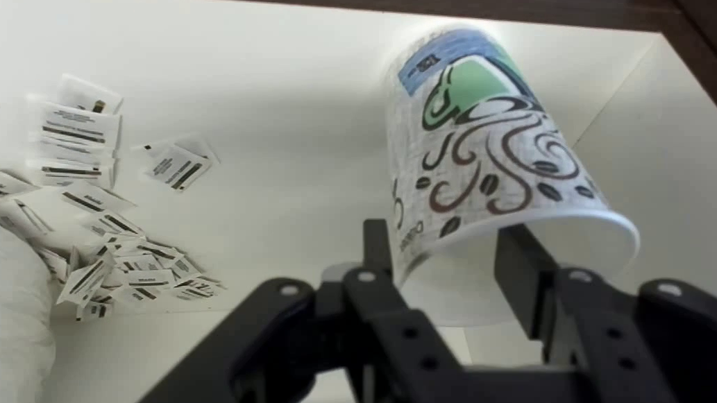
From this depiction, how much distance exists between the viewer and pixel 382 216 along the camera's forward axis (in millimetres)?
346

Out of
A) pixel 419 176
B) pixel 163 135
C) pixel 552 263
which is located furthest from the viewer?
pixel 163 135

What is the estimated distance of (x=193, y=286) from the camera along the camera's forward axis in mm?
393

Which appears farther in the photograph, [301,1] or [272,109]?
[272,109]

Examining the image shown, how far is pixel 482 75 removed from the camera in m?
0.196

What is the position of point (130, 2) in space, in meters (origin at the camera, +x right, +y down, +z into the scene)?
(-0.090, -0.078, 0.198)

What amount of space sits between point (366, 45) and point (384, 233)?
0.359 ft

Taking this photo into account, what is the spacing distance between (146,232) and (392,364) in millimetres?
278

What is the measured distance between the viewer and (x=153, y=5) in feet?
0.657

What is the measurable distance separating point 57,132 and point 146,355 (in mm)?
227

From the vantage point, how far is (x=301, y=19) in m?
0.214

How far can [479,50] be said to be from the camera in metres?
0.209

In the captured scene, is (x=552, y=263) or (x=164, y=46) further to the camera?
(x=164, y=46)

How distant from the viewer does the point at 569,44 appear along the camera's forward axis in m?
0.246

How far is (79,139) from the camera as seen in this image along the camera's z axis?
252mm

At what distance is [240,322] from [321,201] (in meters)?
0.219

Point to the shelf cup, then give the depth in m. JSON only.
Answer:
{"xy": [484, 149], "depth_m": 0.166}

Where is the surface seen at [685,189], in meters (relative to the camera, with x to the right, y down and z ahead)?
(0.151, -0.006, 0.238)
